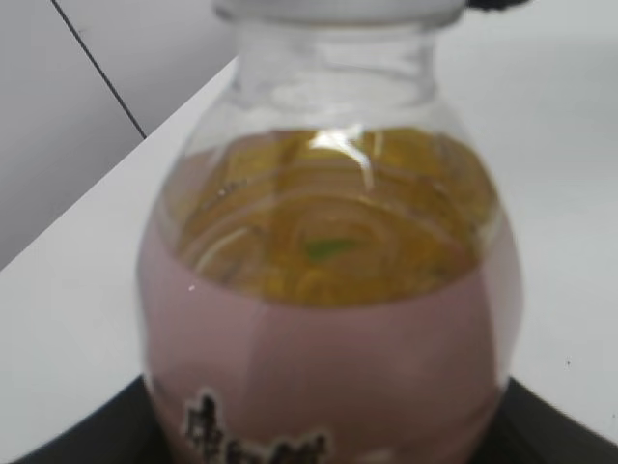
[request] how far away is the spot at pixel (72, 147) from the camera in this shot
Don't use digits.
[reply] fifty-one centimetres
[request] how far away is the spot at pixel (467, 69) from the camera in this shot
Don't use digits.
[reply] forty-one centimetres
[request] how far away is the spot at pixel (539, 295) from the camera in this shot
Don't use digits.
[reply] twenty-five centimetres
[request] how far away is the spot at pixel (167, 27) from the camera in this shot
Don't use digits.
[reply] fifty-seven centimetres
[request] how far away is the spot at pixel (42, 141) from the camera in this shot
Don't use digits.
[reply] forty-nine centimetres
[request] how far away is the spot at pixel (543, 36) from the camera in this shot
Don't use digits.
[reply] forty-one centimetres
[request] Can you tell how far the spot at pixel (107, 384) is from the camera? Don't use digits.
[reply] twenty-nine centimetres
